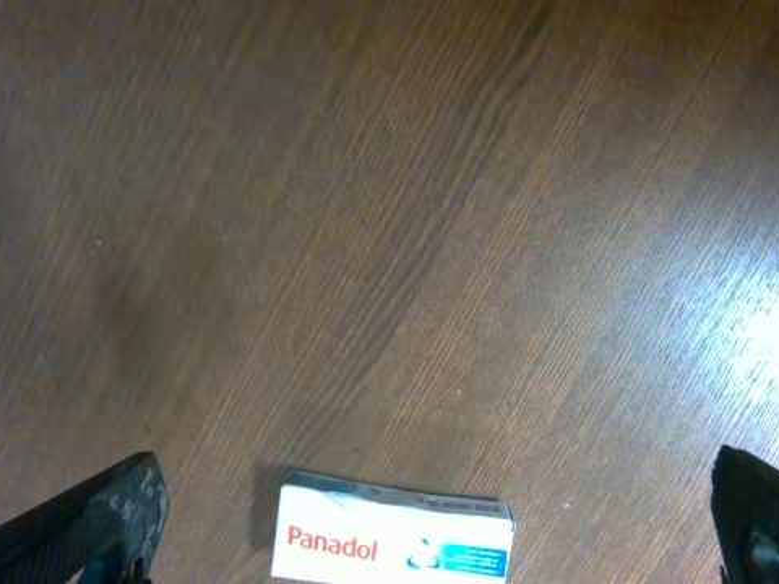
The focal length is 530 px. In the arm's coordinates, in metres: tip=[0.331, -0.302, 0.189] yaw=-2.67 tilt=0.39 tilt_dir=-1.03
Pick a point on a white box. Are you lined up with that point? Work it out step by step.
White box: pixel (364, 532)
Spot straight below the gripper: (431, 339)
Error right in the image ~ -0.034 m
Error up in the image ~ -0.096 m
Image right, in the arm's axes = (cos(yaw), sin(yaw)) = (cos(-2.67), sin(-2.67)) = (-0.891, -0.454)
Image up, in the arm's axes = (-sin(yaw), cos(yaw)) = (0.454, -0.891)
Move = error right * image right + error up * image up = -0.034 * (-0.891, -0.454) + (-0.096) * (0.454, -0.891) = (-0.013, 0.101) m
Goal = tip + move = (0.331, -0.302) + (-0.013, 0.101) = (0.318, -0.201) m
Distance to move = sqrt((-0.013)**2 + 0.101**2) = 0.102 m
Lined up (within 0.02 m)? 0.102 >= 0.02, so no
